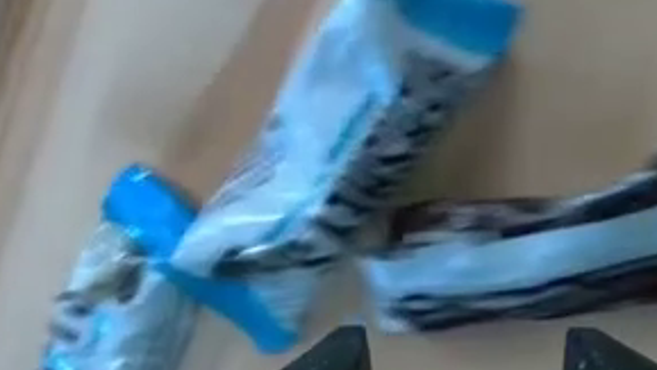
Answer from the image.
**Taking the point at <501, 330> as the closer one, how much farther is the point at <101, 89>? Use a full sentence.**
The camera's distance to the point at <101, 89> is greater than its distance to the point at <501, 330> by 4.3 cm.

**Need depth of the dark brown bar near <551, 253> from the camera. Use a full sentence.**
The distance between the lens and the dark brown bar near <551, 253> is 12.8 cm.

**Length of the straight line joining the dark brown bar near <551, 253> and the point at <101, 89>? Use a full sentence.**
The Euclidean distance from the dark brown bar near <551, 253> to the point at <101, 89> measures 11.9 cm.

